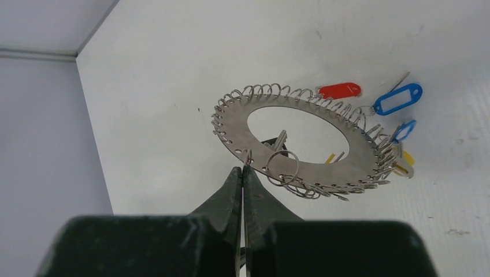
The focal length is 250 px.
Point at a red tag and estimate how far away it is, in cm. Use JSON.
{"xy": [346, 89], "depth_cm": 29.5}
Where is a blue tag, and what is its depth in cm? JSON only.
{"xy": [404, 96], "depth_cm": 26.0}
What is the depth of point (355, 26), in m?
0.279
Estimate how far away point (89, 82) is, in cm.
77.4
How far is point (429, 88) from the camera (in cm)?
24.6
